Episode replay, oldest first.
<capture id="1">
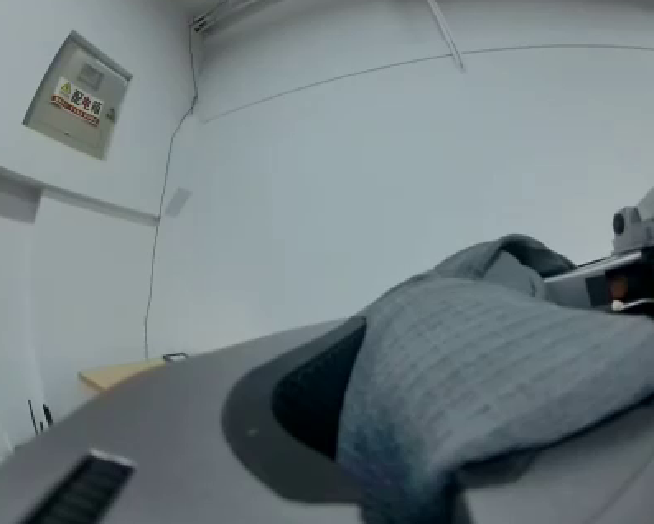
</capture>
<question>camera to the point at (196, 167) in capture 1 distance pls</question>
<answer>1433 mm</answer>
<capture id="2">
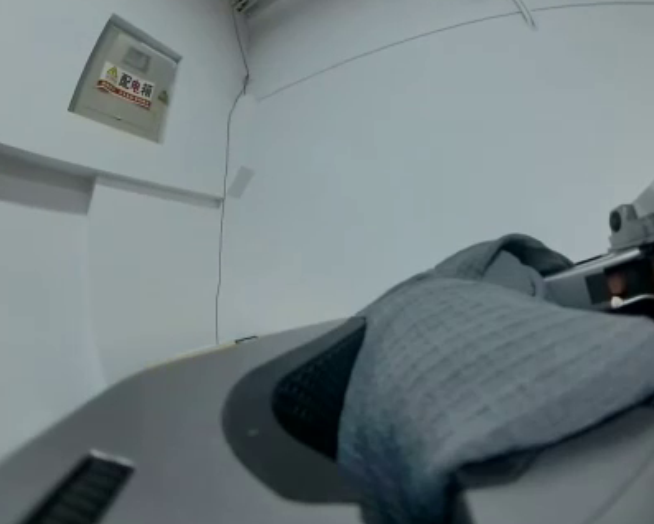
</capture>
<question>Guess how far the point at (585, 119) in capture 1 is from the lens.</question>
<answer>664 mm</answer>
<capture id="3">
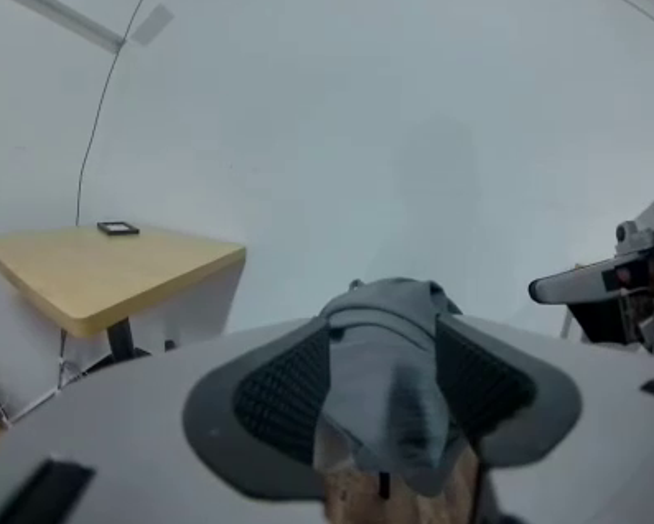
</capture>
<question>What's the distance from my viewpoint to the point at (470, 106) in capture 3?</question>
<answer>616 mm</answer>
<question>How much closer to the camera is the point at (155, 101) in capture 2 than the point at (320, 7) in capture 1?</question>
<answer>185 mm</answer>
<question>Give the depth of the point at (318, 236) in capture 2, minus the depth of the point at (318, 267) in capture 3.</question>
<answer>321 mm</answer>
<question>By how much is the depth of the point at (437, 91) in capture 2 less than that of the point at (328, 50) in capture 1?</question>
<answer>298 mm</answer>
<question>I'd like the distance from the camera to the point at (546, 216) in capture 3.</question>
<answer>651 mm</answer>
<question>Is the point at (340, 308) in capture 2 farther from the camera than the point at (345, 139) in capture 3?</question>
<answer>yes</answer>
